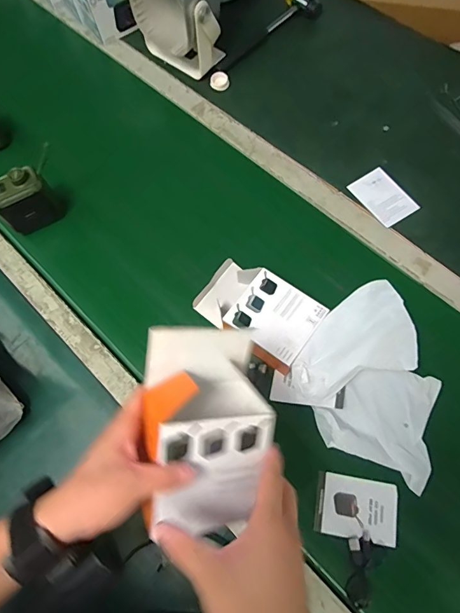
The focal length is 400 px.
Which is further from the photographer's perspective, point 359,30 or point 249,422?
point 359,30

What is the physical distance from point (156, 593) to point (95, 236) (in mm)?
599

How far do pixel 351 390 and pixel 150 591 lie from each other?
1.167 ft

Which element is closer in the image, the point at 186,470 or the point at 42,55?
the point at 186,470

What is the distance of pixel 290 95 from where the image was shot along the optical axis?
0.73 meters

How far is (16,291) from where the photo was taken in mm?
635

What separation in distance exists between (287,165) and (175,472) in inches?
21.50

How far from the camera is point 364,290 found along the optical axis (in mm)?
533

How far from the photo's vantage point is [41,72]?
1035 millimetres

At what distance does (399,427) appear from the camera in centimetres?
51.8

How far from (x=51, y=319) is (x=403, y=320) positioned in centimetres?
50.5

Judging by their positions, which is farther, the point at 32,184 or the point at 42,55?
the point at 42,55

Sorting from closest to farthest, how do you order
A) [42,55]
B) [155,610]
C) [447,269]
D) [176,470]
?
[176,470], [155,610], [447,269], [42,55]

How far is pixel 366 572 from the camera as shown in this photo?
47.1 centimetres

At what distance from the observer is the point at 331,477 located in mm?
519

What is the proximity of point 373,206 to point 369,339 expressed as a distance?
263mm

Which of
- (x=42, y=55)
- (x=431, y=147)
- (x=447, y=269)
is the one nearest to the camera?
(x=447, y=269)

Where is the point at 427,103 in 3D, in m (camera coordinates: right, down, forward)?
(0.350, -0.360, 0.702)

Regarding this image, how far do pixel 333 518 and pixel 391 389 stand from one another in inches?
7.10

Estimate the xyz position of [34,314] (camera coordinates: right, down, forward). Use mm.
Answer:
(-302, 12, 614)

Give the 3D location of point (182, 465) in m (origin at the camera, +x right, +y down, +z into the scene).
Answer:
(-0.038, 0.127, 0.318)

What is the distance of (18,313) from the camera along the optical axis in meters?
0.62

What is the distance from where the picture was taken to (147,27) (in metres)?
0.76
